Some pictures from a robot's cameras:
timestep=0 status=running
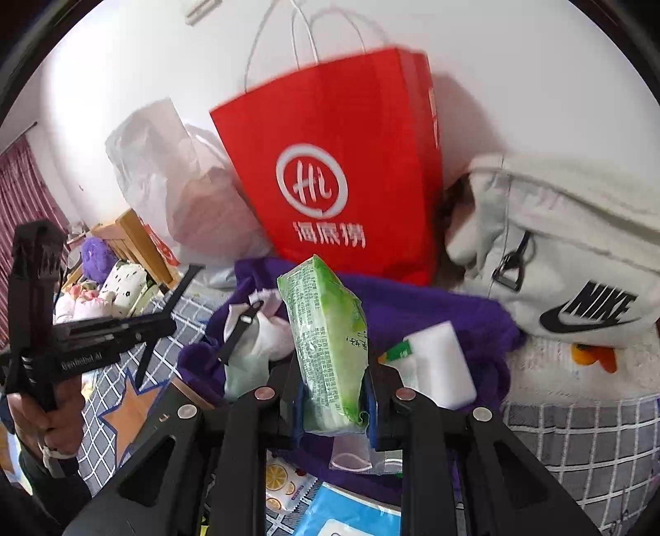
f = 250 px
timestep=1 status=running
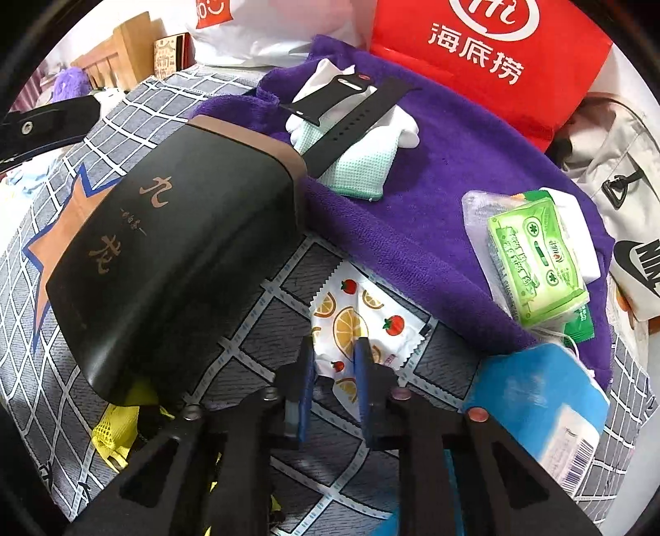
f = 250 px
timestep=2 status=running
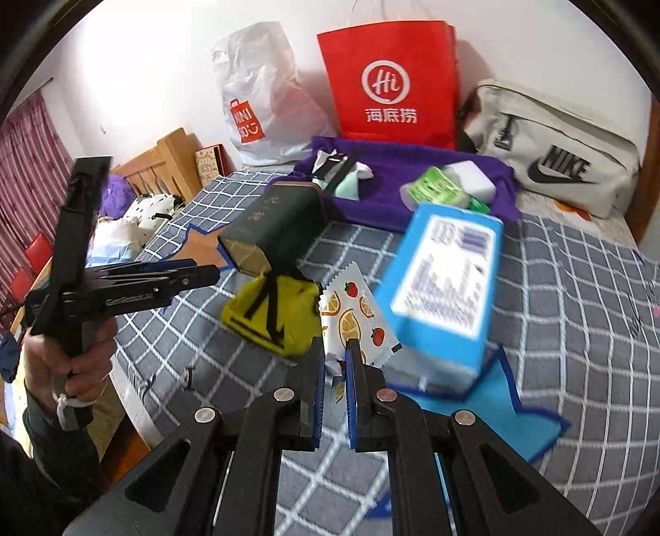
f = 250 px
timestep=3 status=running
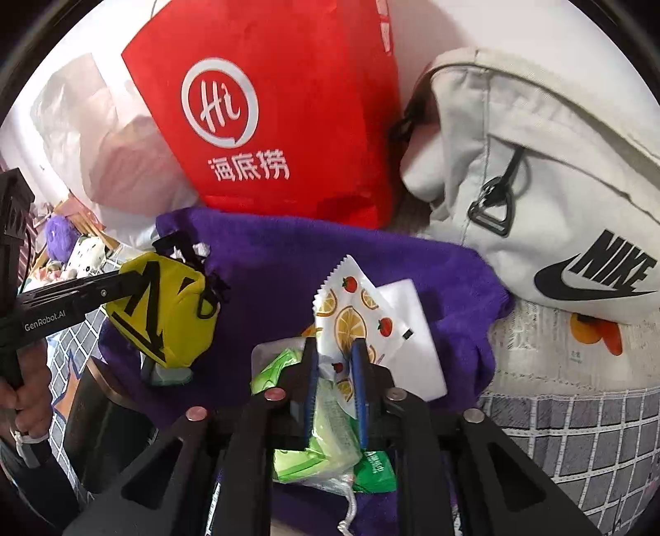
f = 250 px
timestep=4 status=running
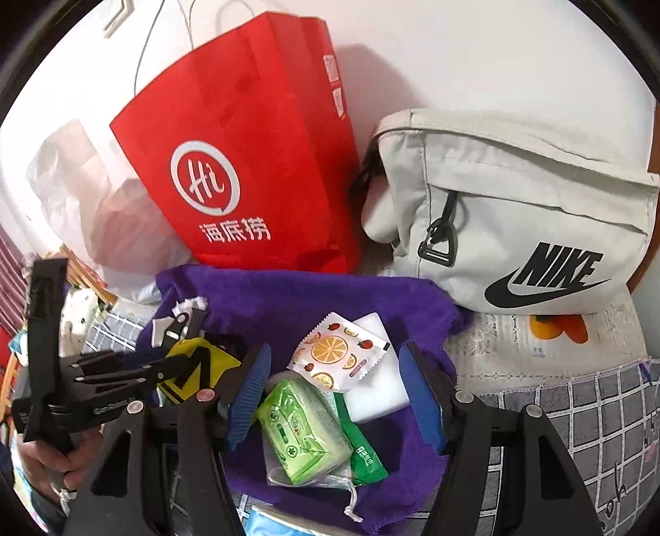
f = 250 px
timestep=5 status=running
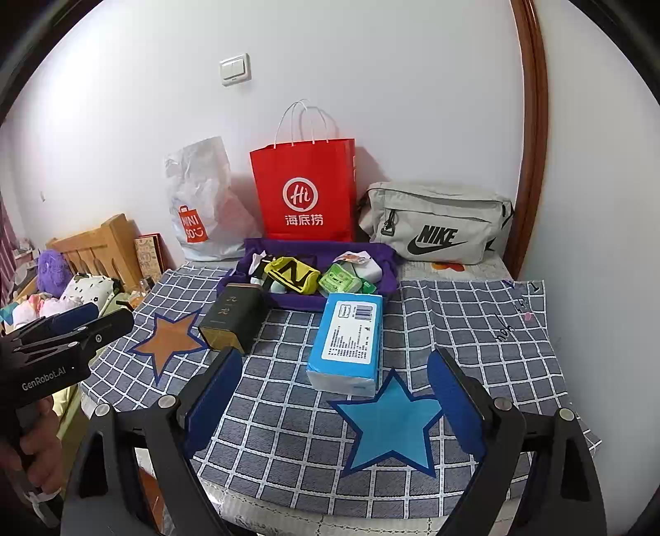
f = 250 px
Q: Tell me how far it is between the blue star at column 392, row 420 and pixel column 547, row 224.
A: 62.1 cm
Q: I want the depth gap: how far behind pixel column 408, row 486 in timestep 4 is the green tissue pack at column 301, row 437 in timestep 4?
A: 3.0 cm
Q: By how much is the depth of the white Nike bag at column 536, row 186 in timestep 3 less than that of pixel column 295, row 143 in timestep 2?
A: 34.3 cm
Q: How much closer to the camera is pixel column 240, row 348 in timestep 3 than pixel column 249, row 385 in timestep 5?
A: 15.2 cm
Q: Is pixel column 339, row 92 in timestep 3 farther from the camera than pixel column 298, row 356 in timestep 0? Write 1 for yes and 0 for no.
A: 1
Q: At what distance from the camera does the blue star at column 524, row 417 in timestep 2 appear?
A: 13.6 cm
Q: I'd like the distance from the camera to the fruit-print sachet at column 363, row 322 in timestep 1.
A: 12.8 cm
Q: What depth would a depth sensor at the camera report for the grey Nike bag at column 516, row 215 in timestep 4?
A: 14.8 cm
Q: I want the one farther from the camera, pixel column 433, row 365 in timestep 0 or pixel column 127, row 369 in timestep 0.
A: Pixel column 127, row 369 in timestep 0
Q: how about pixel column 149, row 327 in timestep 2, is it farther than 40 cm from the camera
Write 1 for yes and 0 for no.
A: 0
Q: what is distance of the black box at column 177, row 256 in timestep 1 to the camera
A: 7.0 cm
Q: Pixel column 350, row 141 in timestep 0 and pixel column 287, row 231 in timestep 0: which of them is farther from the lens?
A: Pixel column 287, row 231 in timestep 0
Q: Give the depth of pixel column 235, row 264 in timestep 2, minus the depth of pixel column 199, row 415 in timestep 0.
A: 24.4 cm
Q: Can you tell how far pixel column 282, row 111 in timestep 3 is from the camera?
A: 14.5 cm
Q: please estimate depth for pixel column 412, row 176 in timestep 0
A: 19.9 cm
